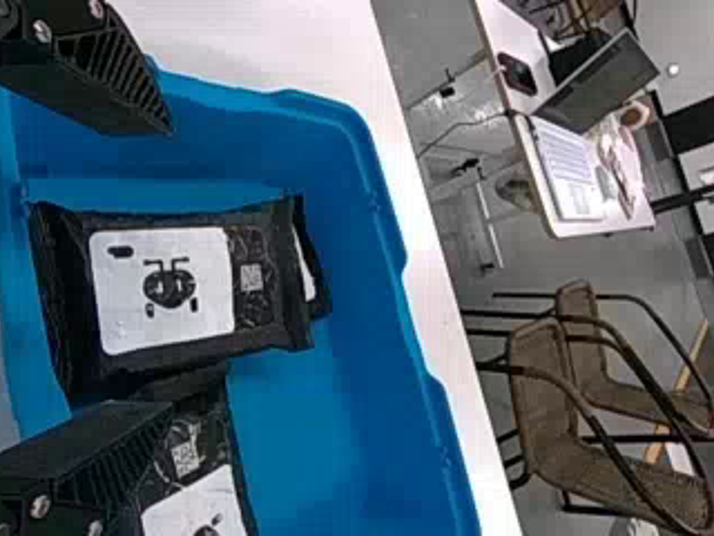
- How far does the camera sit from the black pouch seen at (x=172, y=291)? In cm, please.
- roughly 23.5 centimetres
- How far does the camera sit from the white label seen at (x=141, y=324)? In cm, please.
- roughly 22.4 centimetres
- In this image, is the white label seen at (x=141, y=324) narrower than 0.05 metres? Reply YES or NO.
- NO
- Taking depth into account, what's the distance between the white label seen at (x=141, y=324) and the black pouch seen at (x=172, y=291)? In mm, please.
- roughly 21 millimetres
